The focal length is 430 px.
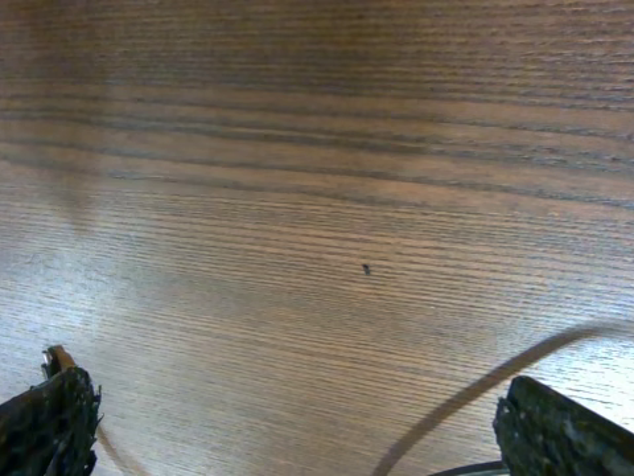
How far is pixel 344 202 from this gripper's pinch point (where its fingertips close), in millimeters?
82

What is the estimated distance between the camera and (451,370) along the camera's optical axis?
168 millimetres

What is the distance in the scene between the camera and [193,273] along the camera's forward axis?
0.19 m

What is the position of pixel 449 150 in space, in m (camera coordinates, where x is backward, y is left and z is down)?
(-0.145, -0.044, -0.030)

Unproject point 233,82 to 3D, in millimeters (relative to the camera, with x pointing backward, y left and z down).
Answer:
(-157, 31, -58)

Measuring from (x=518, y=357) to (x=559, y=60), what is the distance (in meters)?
0.10

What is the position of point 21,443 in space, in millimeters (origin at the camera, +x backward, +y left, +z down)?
(-70, 50, 34)

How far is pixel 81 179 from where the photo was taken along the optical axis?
18.7 cm

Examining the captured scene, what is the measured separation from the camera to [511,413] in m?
0.09

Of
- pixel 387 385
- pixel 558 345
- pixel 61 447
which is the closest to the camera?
pixel 61 447

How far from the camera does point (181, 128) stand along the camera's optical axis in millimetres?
168

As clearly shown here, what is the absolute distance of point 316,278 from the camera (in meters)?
0.17

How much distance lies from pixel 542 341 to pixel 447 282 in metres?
0.04

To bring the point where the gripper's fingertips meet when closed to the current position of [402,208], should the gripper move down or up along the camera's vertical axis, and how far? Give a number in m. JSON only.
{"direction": "up", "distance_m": 0.045}

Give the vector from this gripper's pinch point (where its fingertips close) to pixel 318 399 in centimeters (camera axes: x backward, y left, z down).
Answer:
(-9.3, -0.4, 3.6)

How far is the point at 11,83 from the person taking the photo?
0.596ft

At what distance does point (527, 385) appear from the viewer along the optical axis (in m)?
0.09

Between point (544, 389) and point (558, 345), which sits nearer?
point (544, 389)

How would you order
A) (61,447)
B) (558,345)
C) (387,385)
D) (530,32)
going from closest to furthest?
(61,447) < (530,32) < (558,345) < (387,385)

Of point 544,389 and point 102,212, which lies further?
point 102,212

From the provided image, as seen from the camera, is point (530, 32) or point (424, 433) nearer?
point (530, 32)

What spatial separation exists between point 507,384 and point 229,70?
15.7 centimetres

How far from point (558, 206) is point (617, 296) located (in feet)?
0.12

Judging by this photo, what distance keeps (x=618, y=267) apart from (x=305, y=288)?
0.357 feet

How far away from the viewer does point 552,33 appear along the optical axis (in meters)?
0.13

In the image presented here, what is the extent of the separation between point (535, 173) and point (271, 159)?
3.59 inches

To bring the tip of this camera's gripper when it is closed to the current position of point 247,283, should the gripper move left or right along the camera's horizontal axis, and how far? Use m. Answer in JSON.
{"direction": "left", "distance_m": 0.026}
